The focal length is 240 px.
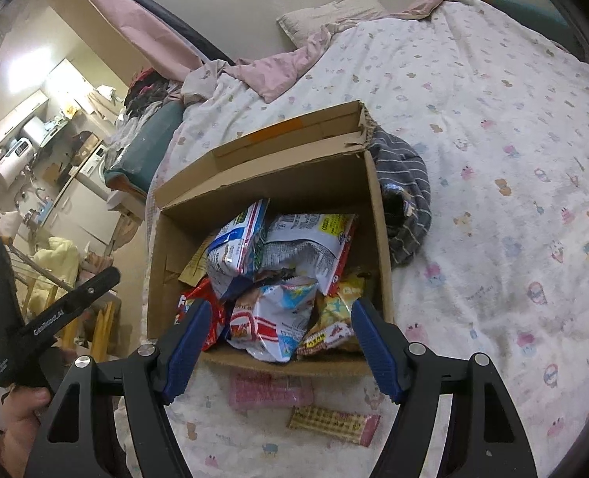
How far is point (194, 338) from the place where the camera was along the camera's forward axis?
91mm

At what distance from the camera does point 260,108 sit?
649 mm

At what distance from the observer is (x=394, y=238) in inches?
9.43

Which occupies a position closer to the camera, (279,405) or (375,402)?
(375,402)

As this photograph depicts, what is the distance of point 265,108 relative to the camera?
2.086ft

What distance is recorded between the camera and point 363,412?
188 mm

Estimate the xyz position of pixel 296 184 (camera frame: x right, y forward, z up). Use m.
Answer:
(0.002, 0.246, 0.057)

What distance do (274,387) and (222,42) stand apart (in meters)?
1.687

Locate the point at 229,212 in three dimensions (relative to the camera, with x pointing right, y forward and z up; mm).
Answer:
(-85, 307, 35)

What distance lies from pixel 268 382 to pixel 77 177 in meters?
2.834

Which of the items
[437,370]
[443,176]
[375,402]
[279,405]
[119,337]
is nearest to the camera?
[437,370]

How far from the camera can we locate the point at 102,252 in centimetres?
191.9

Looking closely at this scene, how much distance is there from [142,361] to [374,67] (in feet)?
2.210

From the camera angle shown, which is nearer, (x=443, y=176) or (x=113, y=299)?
(x=443, y=176)

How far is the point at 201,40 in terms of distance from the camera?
76.7 cm

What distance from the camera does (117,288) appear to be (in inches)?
60.36

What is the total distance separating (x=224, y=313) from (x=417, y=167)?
29.5cm

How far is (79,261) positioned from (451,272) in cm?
248.7

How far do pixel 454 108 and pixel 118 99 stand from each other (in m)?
3.354

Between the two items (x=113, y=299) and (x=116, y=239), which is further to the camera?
(x=116, y=239)

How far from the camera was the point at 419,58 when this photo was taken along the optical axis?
418 millimetres

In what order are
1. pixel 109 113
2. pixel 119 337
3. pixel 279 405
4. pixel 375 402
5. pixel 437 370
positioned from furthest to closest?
pixel 109 113
pixel 119 337
pixel 279 405
pixel 375 402
pixel 437 370

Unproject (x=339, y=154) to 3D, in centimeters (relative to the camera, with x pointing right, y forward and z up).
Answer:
(4.0, 20.1, 7.4)
